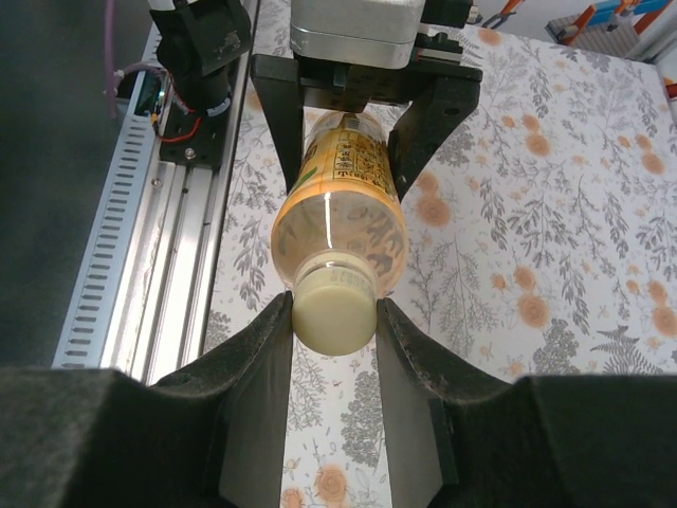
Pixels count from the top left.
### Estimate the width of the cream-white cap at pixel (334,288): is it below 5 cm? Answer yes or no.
yes

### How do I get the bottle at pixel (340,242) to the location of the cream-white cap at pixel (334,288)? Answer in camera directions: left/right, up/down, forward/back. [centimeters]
left: 0.2 cm, down: 1.5 cm, back: 3.4 cm

